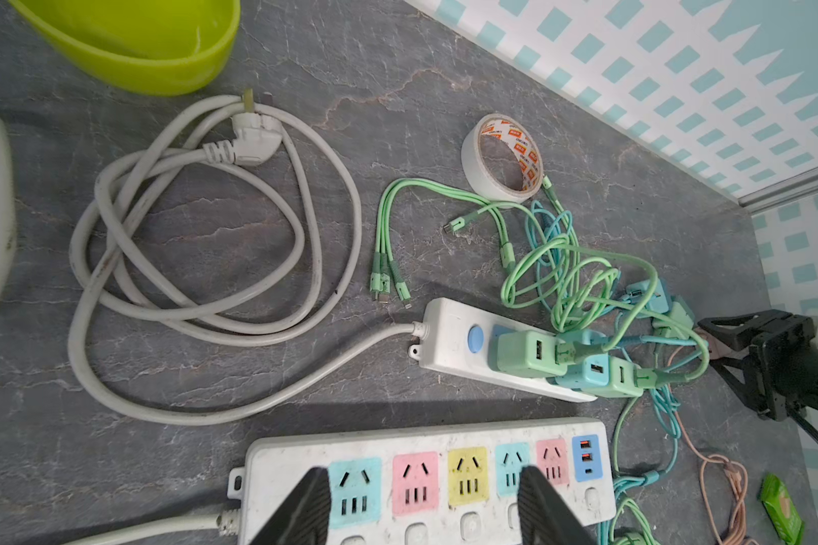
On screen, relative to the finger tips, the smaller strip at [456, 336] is higher.
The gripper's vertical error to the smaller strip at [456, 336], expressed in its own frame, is 2.3 in down.
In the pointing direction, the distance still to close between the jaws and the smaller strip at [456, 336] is 6.3 in.
